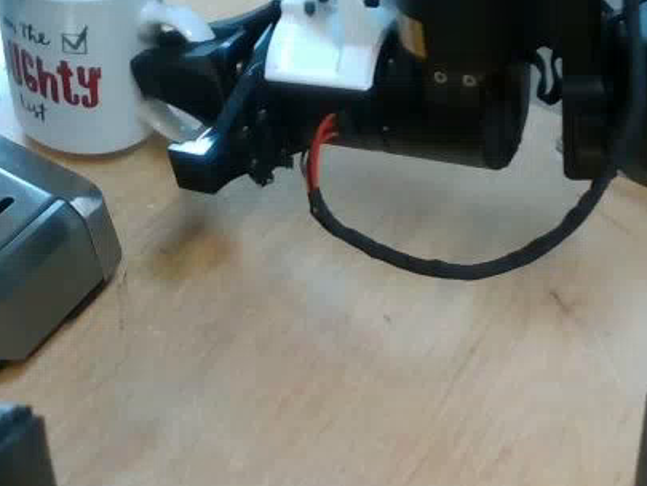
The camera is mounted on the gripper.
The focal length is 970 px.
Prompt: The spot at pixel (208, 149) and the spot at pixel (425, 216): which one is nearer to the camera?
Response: spot at pixel (208, 149)

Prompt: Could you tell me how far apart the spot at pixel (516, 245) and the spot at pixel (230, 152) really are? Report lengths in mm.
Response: 190

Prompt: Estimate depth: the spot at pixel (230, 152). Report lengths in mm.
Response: 410

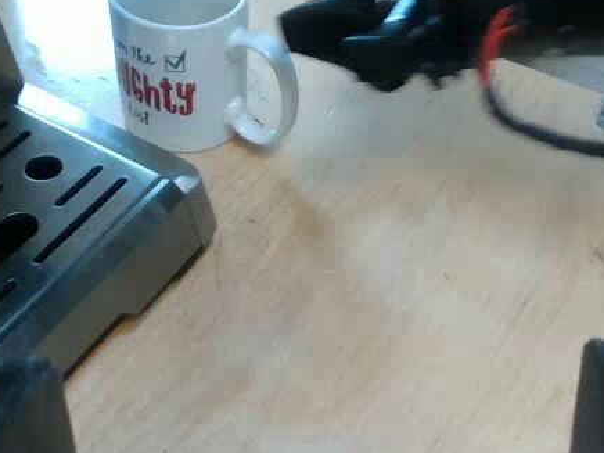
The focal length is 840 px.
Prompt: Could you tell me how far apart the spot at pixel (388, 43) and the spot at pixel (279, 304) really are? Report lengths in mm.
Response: 155

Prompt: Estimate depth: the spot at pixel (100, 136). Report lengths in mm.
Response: 447

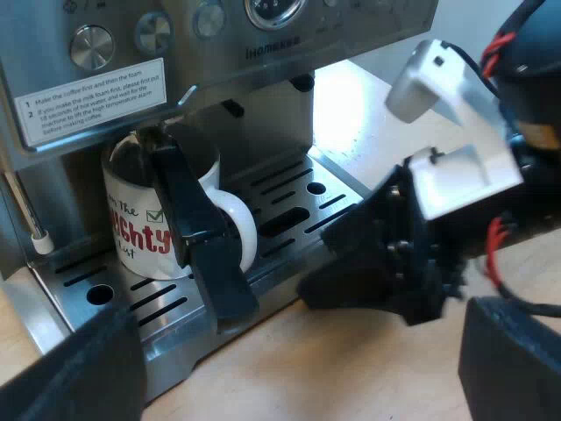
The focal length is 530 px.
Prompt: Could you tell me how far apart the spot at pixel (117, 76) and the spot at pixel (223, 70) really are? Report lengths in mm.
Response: 59

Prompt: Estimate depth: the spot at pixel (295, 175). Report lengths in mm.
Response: 517

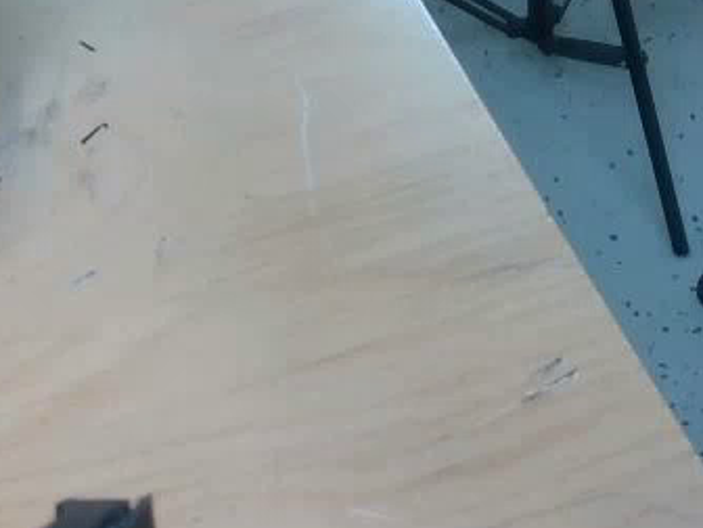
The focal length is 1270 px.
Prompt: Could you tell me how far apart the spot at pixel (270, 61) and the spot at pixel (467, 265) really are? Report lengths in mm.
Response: 99

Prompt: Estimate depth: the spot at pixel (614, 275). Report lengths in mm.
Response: 1231

